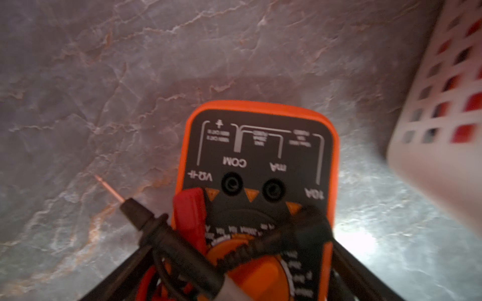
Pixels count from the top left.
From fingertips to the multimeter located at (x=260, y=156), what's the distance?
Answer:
2.1 in
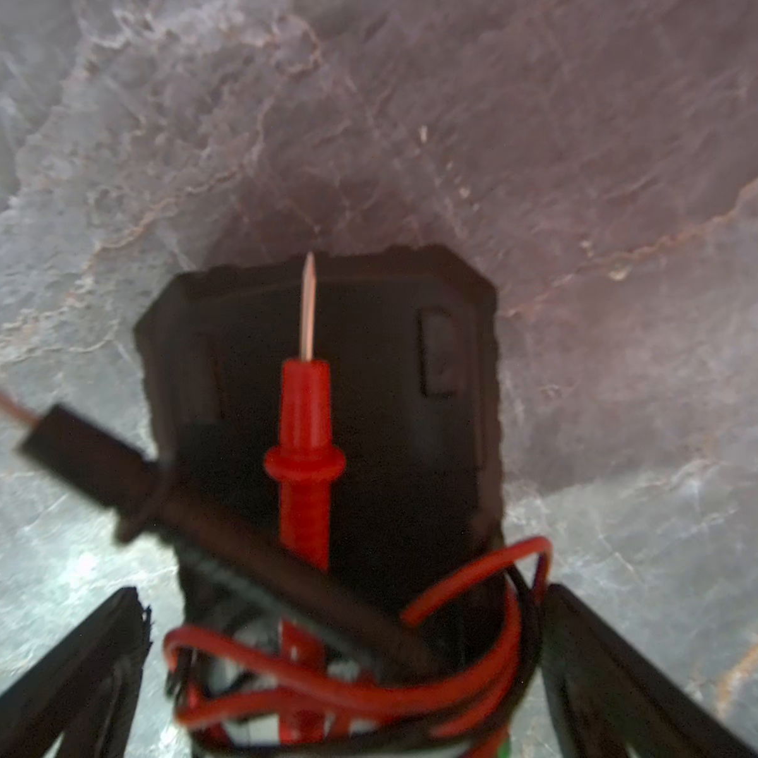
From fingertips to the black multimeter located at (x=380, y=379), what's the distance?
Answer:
2.2 in
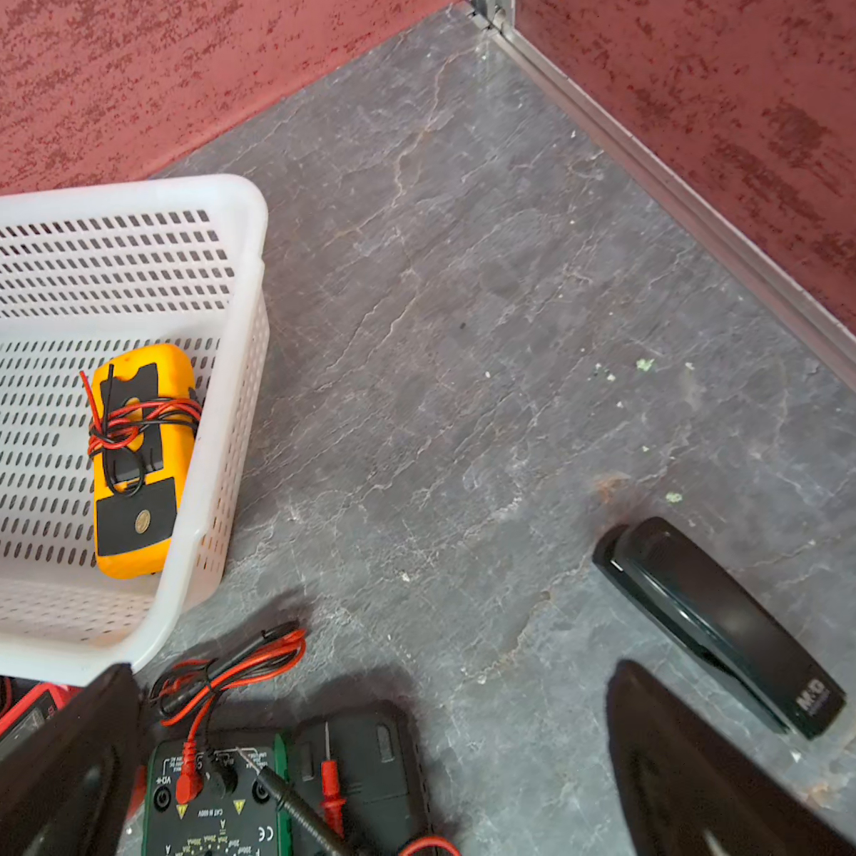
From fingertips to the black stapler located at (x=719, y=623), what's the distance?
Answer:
7.8 in
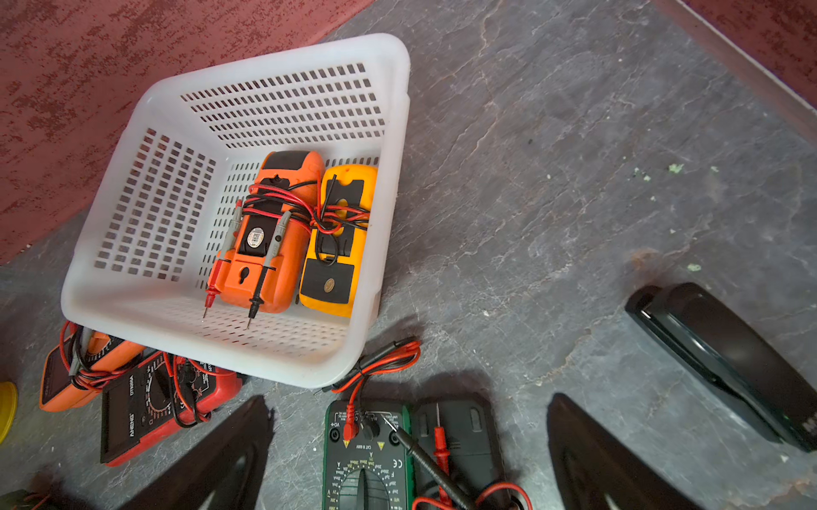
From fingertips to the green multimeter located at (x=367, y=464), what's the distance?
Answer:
7.5 in
